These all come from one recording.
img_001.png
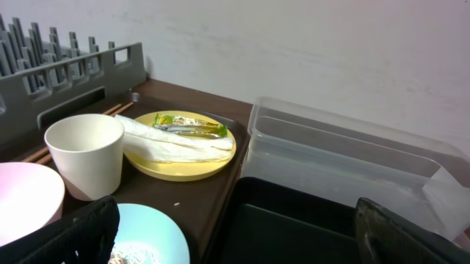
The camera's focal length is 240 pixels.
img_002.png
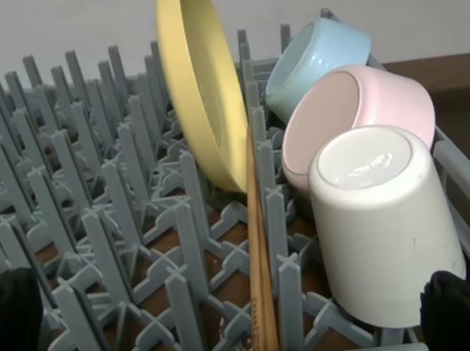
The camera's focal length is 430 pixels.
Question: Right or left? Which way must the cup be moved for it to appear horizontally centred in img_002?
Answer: left

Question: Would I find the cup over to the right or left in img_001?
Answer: left

